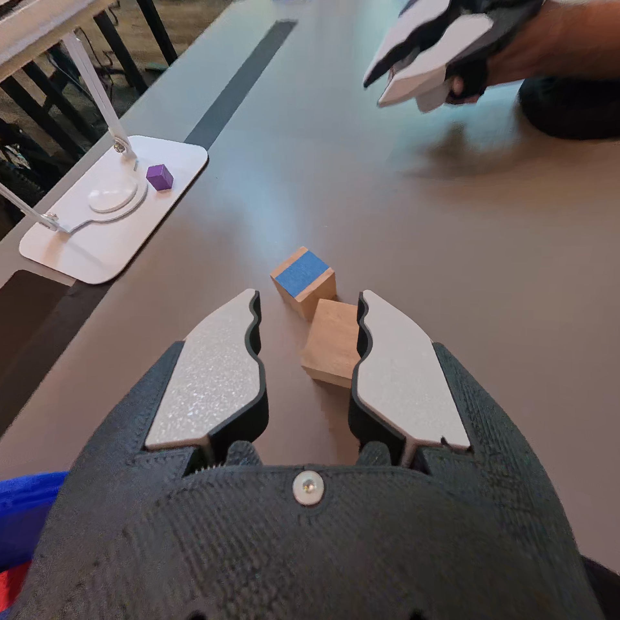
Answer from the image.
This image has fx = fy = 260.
est. distance the large plain cube at [330, 345] to the table at [436, 268]:
14 centimetres
the table at [436, 268] range from camera:
24 centimetres
Euclidean distance the spot at [613, 580] to the spot at [494, 456]:
18 centimetres
depth difference (the spot at [506, 1] farther than the large plain cube at [330, 345]):
3 centimetres
the spot at [429, 573] depth estimate:
4 centimetres
the spot at [298, 400] range from camera:
21 centimetres
the spot at [298, 400] ↔ the spot at [506, 1] distance:
35 centimetres
